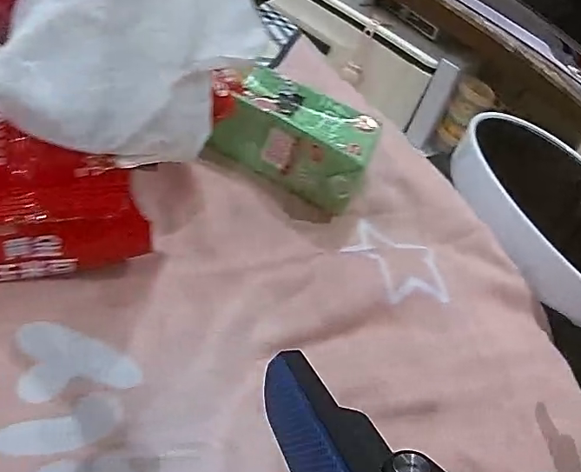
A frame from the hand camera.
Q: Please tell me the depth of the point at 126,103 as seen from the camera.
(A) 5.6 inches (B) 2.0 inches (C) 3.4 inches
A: (A)
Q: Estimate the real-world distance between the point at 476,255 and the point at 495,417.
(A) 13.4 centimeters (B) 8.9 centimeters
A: (B)
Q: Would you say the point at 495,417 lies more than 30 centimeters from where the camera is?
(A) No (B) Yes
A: (A)
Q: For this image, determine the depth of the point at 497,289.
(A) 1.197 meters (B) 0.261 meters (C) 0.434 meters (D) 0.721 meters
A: (B)
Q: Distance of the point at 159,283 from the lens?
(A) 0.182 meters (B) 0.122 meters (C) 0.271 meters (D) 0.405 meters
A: (A)
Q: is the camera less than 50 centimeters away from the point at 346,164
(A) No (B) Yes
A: (B)
